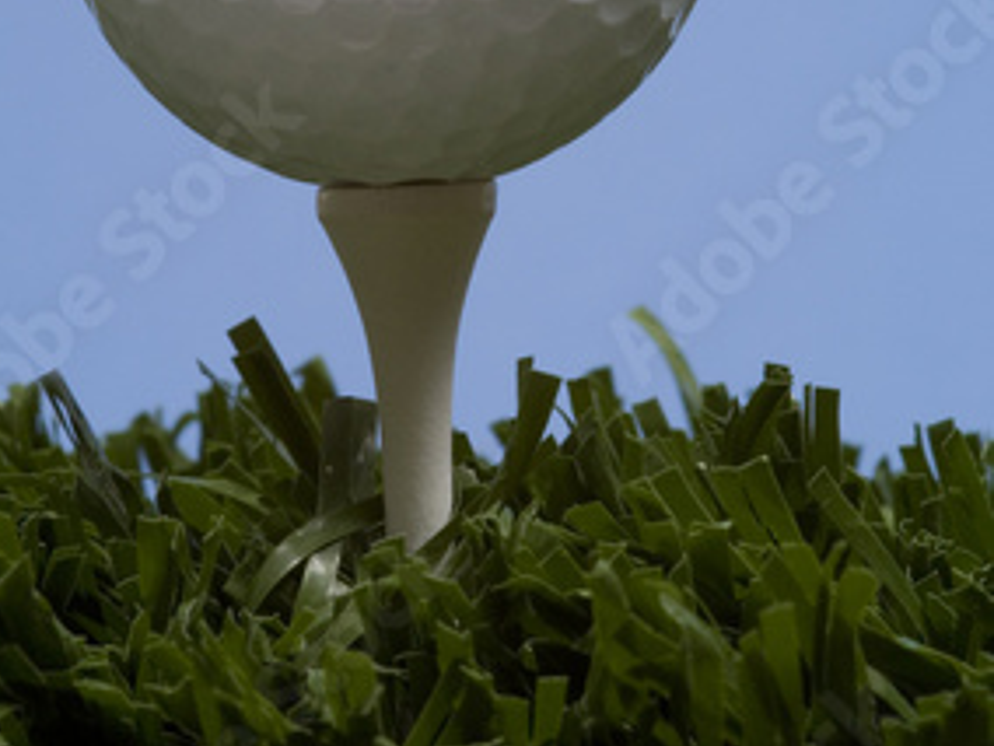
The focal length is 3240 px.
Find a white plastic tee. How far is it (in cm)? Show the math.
Pixel: (411, 323)
Endpoints: (407, 183), (418, 544)
Apparent size = √((418 - 407)² + (544 - 183)²) = 361 px
True size ≈ 2.3 cm
Distance = focal length · true size / apparent size = 3240 · 2.3 / 361 = 20.6 cm
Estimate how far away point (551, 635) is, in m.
0.192
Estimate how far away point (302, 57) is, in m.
0.196
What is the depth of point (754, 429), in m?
0.222
